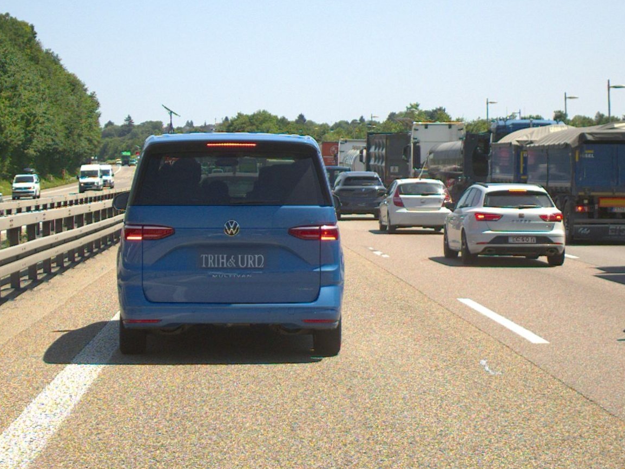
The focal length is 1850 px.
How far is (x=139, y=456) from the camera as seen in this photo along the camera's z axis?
10254mm

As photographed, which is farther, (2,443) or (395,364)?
(395,364)

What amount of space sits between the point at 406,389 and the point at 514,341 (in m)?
4.33

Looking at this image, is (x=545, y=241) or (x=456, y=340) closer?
(x=456, y=340)

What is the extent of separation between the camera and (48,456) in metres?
10.3

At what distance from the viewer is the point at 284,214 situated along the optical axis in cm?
1468

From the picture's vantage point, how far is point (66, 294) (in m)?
24.4

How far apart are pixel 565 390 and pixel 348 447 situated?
341 centimetres

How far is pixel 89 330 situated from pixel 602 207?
25.6 meters

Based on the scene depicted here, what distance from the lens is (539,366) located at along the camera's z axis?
15375 millimetres

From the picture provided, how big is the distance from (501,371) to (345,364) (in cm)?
130

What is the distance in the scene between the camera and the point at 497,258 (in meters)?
31.9

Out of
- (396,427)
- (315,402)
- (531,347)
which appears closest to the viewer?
(396,427)

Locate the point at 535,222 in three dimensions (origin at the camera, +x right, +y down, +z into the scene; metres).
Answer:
(3.76, -0.20, 31.38)

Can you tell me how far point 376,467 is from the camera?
9978mm

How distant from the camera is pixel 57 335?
58.9 feet

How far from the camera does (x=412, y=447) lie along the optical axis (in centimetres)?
1067

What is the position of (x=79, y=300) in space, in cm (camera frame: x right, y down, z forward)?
(-292, 82, 2323)

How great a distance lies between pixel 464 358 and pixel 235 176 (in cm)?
286

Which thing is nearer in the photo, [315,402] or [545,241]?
[315,402]

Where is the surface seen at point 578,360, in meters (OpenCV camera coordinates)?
(2.26, 1.06, 15.84)

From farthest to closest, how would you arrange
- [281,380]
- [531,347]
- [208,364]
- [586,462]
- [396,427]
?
1. [531,347]
2. [208,364]
3. [281,380]
4. [396,427]
5. [586,462]

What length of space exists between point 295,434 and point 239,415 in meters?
1.00
